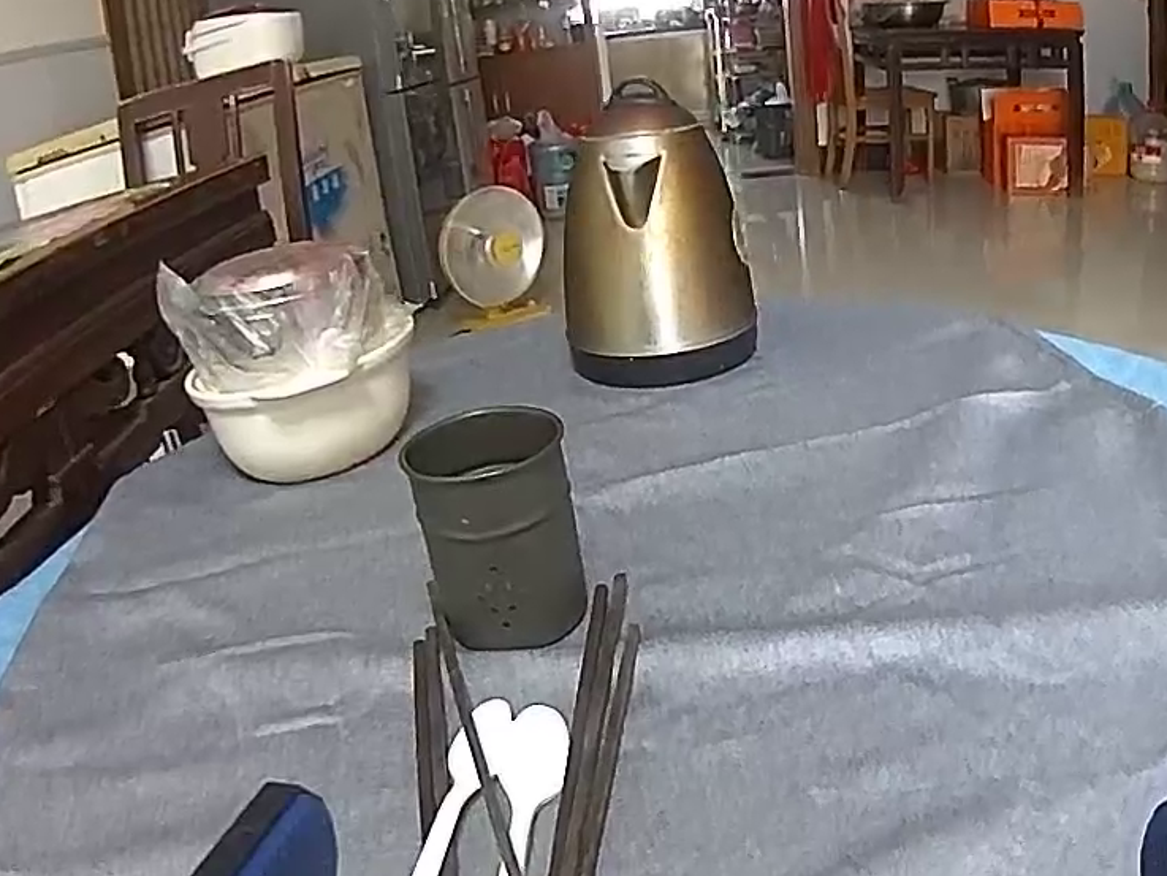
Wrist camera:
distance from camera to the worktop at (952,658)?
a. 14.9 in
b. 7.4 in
a
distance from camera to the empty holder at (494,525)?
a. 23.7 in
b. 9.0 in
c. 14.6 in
c
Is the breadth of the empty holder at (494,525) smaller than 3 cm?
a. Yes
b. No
b
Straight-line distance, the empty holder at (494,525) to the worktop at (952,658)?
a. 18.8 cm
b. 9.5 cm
a
